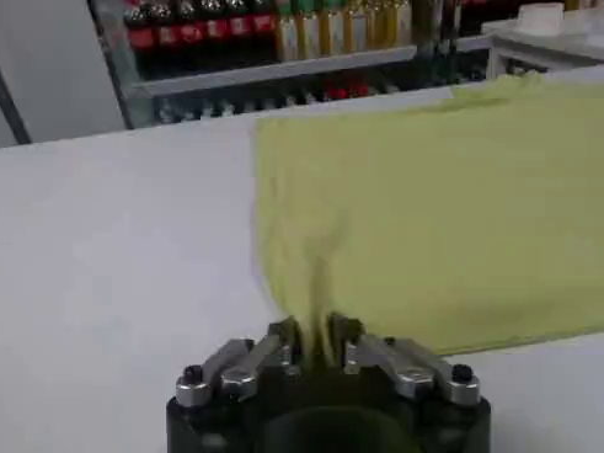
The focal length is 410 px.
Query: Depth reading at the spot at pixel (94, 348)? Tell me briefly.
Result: About 8.9 inches.
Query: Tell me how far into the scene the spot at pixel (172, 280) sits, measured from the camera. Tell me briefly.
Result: 10.6 inches from the camera.
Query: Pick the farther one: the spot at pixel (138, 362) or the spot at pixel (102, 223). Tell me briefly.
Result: Farther: the spot at pixel (102, 223)
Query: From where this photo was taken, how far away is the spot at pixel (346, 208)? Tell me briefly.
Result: The camera is 12.6 inches from the spot at pixel (346, 208).
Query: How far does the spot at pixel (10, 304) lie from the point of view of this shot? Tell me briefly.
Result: 10.4 inches, roughly.
